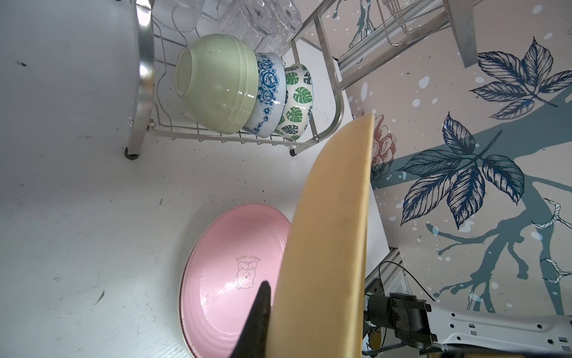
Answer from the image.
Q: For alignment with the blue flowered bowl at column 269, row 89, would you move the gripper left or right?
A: left
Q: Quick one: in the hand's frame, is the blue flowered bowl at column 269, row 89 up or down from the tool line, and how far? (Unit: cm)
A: 6 up
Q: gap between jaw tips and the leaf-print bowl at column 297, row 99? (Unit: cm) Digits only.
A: 26
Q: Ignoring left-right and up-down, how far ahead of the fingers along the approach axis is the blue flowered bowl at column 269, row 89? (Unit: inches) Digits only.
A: 9
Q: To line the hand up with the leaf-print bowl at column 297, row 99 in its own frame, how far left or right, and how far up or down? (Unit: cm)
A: 2 right, 5 up
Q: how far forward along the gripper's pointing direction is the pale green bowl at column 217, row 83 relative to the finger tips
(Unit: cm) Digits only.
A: 18
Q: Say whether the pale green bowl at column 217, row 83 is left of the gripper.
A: Yes
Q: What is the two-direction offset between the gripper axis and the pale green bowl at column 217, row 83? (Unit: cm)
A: 7 left, 7 up
